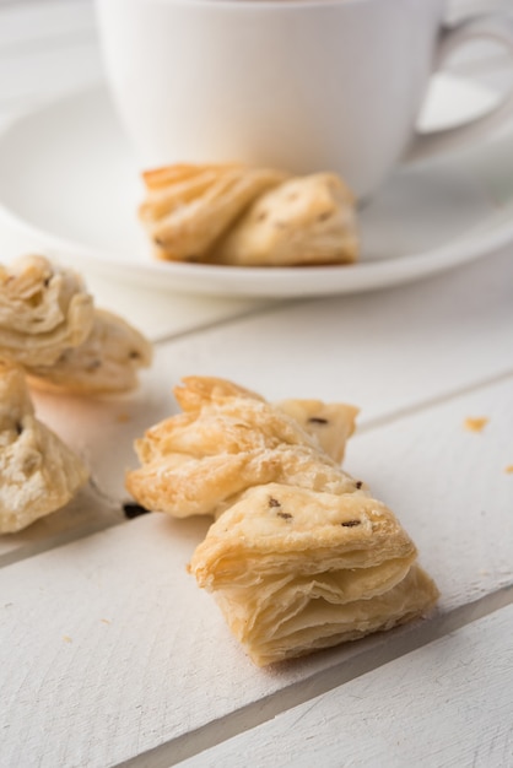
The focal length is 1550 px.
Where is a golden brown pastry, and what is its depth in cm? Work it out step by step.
Pixel: (280, 522)
Opposite edges: (177, 389), (378, 629)
Size in pixels = √((378 − 177)² + (629 − 389)²) = 313 px
Actual size ≈ 5.6 cm
Distance from the camera = focal length × actual size ÷ size in pixels = 1550 × 5.6 ÷ 313 = 27.7 cm
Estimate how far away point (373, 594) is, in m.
0.273
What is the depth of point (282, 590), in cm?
27.1
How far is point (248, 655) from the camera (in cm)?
27.5
